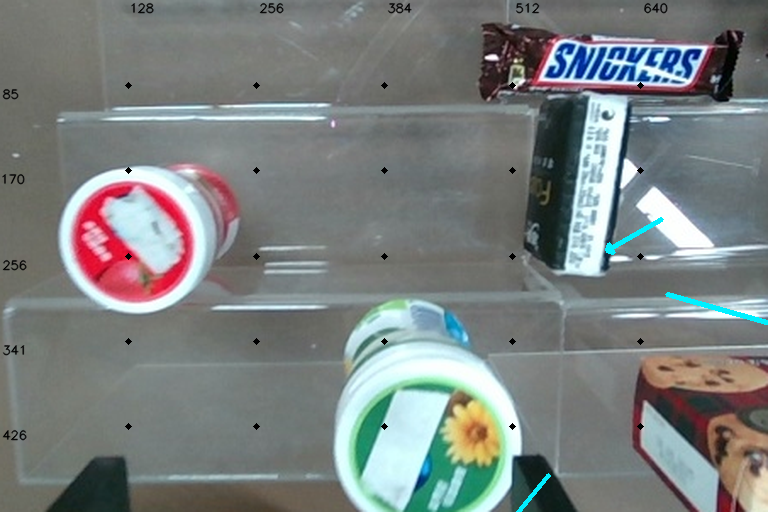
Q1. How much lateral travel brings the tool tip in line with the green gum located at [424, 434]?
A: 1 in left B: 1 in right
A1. B

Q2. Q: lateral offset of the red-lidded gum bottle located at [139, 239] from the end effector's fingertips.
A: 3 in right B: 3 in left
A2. B

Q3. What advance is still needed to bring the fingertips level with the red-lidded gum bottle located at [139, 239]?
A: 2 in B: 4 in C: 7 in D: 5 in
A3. B

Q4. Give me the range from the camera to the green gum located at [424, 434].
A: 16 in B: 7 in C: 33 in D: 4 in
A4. B

